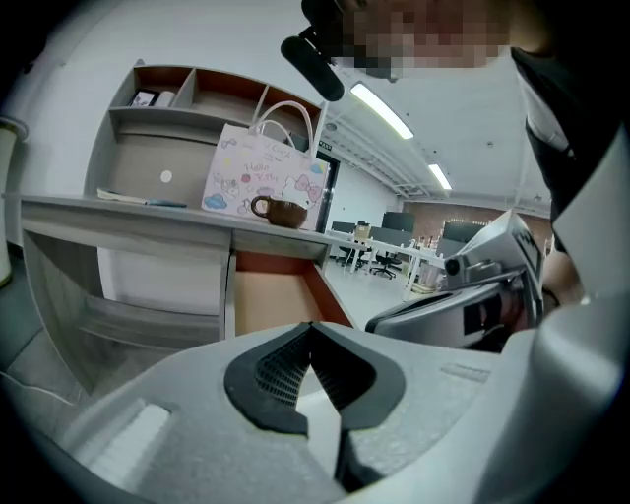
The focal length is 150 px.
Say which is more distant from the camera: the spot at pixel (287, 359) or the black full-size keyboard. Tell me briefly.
This image doesn't seem to have a black full-size keyboard in it.

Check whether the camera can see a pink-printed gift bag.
Yes.

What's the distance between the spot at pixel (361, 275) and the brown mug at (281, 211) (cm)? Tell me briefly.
That's roughly 312.5 centimeters.

